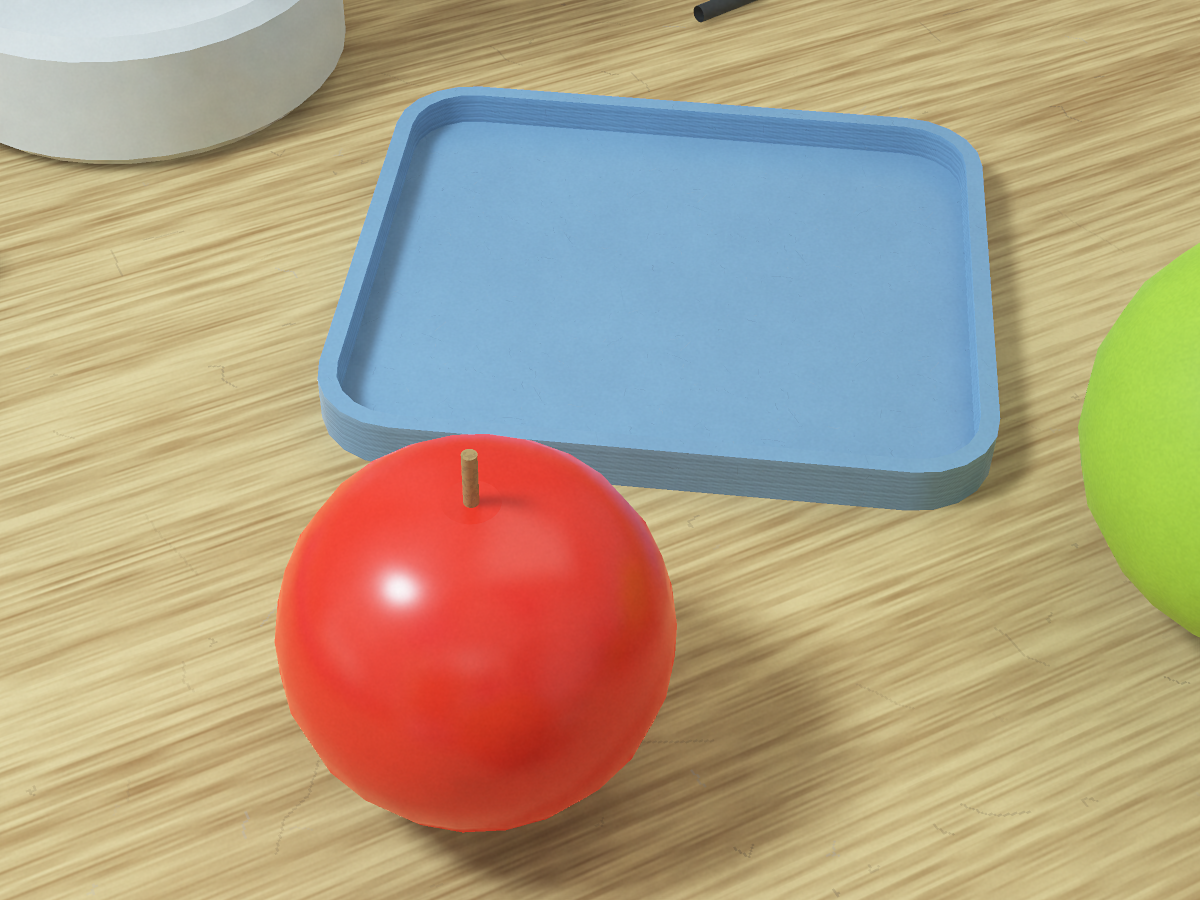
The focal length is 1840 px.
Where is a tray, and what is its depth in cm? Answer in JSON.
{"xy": [676, 296], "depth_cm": 40.8}
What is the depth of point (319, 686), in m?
0.28
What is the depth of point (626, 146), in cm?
44.8
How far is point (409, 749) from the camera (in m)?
0.28
